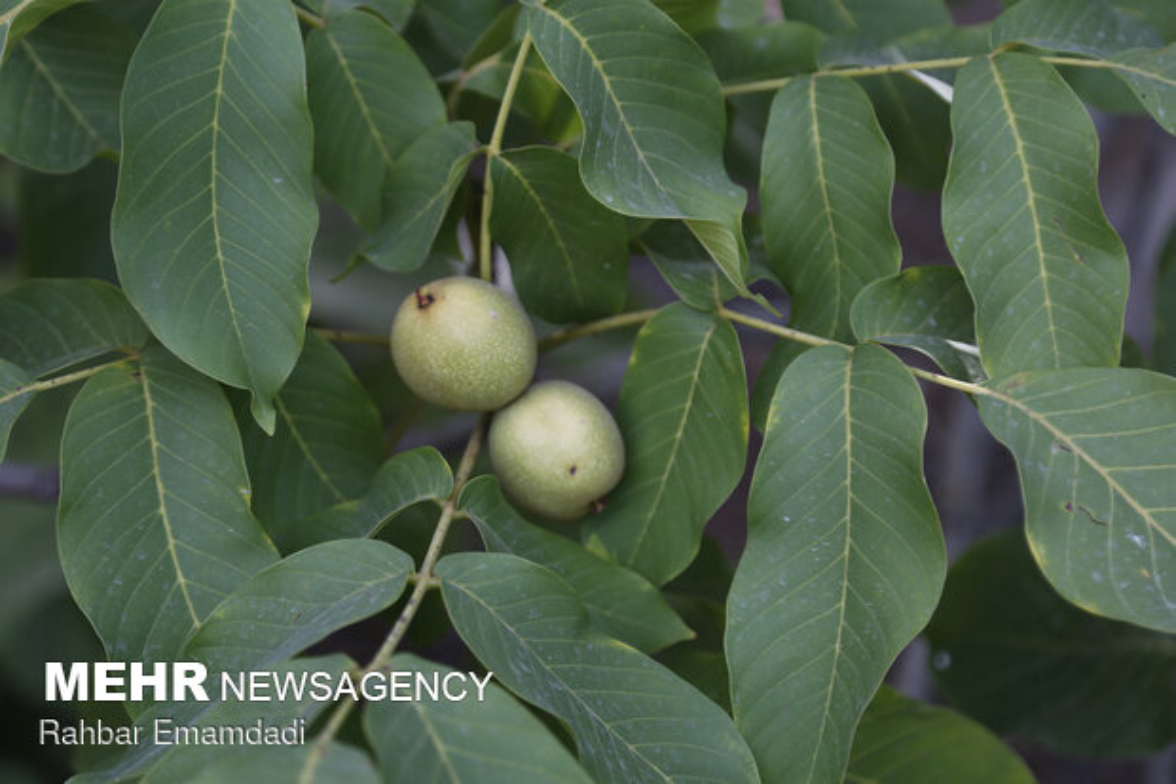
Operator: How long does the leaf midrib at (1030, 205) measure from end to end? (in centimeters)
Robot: Roughly 9.2 centimeters at its longest.
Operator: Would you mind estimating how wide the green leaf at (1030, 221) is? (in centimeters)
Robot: I'd put it at 4.5 centimeters.
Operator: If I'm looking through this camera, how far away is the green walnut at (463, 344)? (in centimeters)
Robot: 52.8 centimeters from the camera.
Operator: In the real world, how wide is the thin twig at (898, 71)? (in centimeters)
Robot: That'd be about 0.3 centimeters.
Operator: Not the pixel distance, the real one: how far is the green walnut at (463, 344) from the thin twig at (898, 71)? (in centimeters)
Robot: It comes to 16.3 centimeters.
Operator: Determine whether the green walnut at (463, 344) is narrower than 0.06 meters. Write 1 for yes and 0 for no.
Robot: 1
